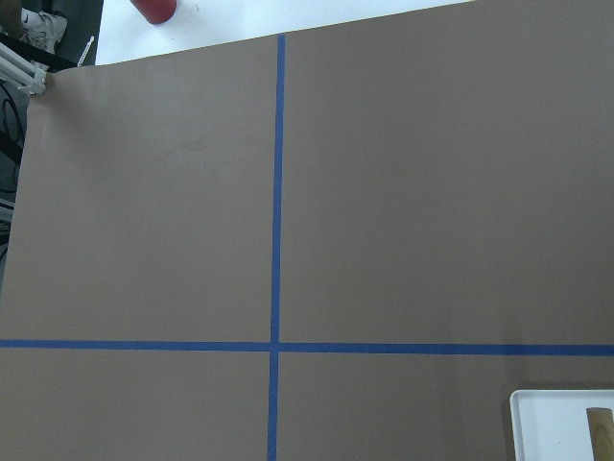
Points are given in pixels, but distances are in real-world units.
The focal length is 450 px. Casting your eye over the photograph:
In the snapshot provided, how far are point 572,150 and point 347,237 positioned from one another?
0.821 feet

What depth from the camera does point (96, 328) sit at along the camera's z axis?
1.826 ft

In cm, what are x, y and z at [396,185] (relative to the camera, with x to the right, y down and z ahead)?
(10.0, -5.3, 50.1)

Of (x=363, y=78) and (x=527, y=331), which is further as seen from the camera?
(x=363, y=78)

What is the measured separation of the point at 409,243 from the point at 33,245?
1.648ft

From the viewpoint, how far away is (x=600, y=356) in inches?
16.35

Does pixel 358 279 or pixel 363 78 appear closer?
pixel 358 279

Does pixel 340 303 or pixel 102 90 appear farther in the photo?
pixel 102 90

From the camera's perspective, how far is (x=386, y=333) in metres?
0.469

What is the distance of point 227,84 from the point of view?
1.933 feet

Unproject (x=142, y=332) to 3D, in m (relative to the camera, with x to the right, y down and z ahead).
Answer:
(-0.199, 0.120, 0.540)

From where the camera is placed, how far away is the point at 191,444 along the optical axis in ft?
1.623

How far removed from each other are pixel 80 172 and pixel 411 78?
1.502 ft

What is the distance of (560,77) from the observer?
483mm

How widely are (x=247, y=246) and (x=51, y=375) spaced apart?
299 millimetres

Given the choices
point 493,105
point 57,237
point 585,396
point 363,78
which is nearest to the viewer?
point 585,396

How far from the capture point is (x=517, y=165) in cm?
47.3

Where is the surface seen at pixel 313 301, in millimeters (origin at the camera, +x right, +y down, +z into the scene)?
(6, 75, 496)

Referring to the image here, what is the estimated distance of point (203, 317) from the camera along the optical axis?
20.64 inches

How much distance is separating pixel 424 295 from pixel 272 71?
0.338 m

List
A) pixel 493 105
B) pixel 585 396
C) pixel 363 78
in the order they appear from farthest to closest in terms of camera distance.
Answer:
1. pixel 363 78
2. pixel 493 105
3. pixel 585 396

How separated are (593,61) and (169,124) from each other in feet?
1.669

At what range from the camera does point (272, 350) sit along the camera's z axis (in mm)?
495
